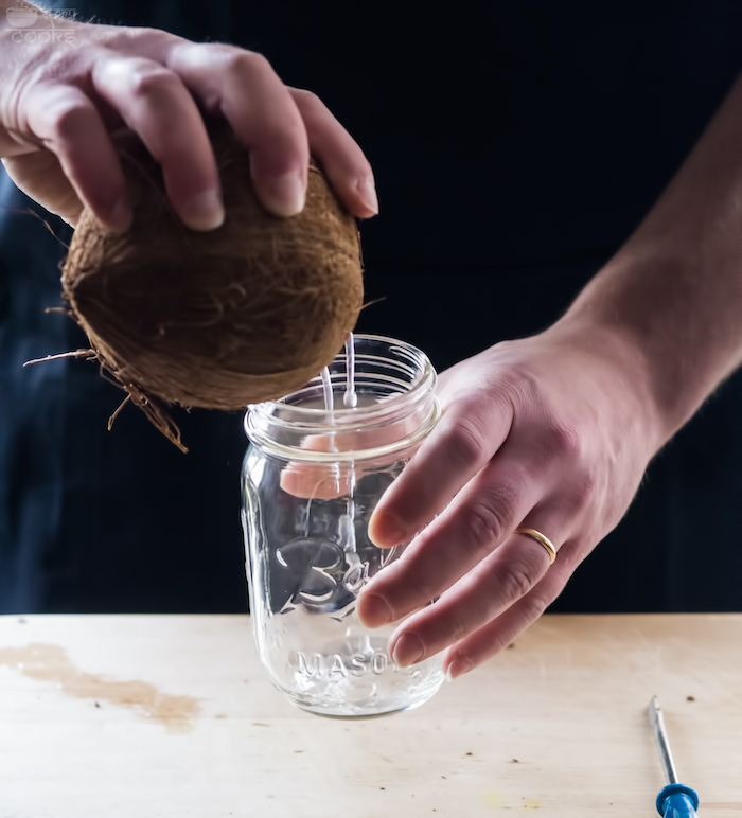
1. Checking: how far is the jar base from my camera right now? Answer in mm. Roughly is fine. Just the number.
538
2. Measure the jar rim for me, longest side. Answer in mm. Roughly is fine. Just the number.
73
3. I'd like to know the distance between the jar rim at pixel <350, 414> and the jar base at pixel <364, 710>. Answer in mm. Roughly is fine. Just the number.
131
